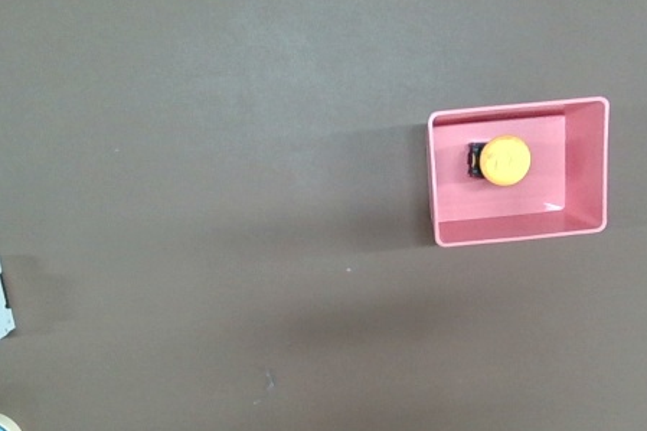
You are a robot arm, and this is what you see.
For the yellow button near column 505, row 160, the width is 0.041 m.
